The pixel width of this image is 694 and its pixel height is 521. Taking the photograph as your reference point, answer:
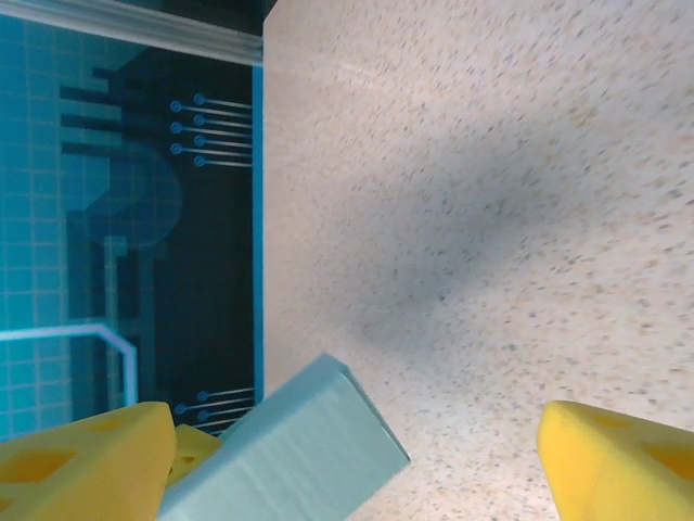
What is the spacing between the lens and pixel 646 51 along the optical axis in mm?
198

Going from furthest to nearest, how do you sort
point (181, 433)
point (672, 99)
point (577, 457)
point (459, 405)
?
1. point (459, 405)
2. point (181, 433)
3. point (672, 99)
4. point (577, 457)

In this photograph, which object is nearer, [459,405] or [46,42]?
[459,405]

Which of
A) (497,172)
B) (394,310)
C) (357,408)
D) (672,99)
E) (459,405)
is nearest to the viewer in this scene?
(357,408)

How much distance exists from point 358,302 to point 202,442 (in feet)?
0.748

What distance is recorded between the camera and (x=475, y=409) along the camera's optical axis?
0.297 metres

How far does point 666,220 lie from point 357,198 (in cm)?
28.8

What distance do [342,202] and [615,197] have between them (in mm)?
298

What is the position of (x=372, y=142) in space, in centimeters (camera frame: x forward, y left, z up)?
(41.3, -2.3, 11.9)

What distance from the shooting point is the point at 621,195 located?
20.8 cm

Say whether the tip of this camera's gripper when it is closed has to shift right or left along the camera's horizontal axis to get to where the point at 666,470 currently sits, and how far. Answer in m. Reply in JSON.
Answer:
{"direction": "right", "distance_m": 0.046}

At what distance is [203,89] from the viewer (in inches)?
29.96

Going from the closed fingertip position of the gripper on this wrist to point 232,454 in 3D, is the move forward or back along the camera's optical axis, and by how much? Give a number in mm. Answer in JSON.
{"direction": "forward", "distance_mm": 47}

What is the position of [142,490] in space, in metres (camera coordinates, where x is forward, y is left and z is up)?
(0.081, 0.040, -0.044)

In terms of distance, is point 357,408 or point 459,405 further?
point 459,405

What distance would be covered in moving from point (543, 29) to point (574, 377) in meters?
0.200

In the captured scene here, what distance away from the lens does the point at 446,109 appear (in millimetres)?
320

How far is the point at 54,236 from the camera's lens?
660mm

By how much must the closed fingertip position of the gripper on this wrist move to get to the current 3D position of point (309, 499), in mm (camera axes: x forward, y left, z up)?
(46, 14, -43)

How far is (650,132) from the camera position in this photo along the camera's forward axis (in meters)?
0.197

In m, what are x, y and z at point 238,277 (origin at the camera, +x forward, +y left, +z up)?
(0.801, 0.208, -0.023)

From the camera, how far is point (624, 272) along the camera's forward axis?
208 millimetres

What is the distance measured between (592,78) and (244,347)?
72.1cm

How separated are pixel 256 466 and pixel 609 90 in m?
0.236

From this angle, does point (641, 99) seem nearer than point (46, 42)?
Yes

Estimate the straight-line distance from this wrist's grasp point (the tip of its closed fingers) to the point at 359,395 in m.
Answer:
0.053

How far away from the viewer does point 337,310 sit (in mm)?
482
